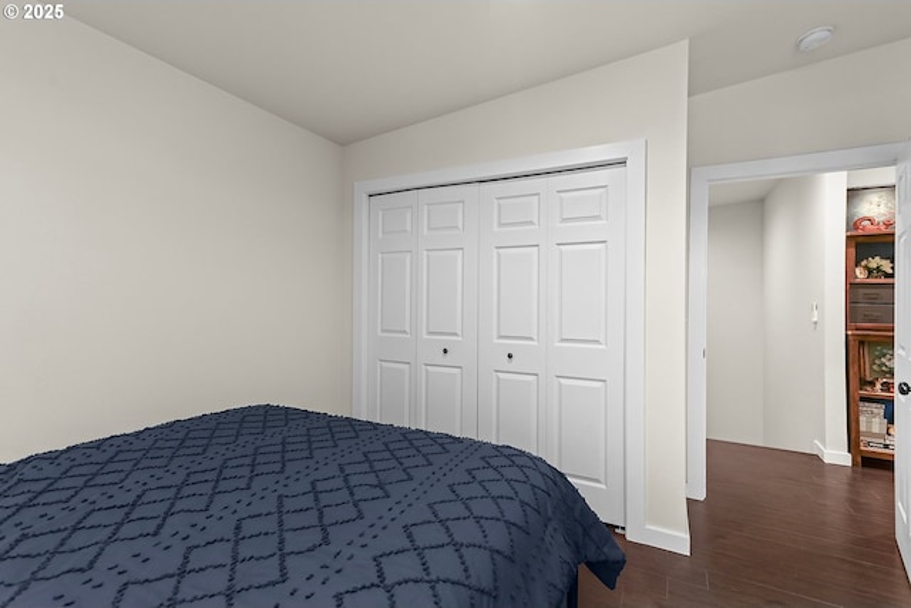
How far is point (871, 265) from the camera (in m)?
3.660
